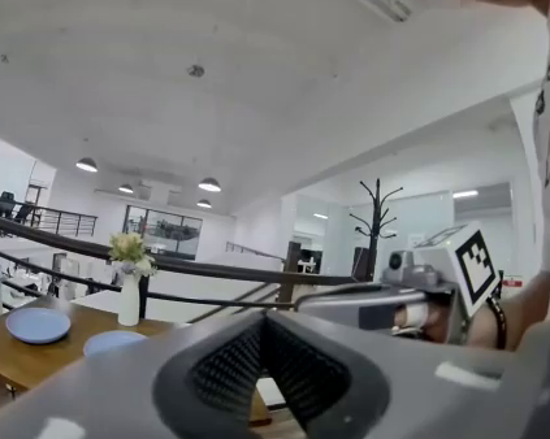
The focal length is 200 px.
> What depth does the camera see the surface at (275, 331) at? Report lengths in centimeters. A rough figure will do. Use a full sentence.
The camera is separated from the surface at (275, 331) by 10 cm.
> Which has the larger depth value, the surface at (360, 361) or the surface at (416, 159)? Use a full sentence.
Given the surface at (360, 361) and the surface at (416, 159), the farther one from the lens is the surface at (416, 159).
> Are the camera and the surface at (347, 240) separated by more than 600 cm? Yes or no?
no
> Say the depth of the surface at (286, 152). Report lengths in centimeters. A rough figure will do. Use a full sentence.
The distance from the camera to the surface at (286, 152) is 335 cm.
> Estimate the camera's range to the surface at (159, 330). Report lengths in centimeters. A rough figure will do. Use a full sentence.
The camera is separated from the surface at (159, 330) by 72 cm.
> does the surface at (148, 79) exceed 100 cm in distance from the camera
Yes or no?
yes
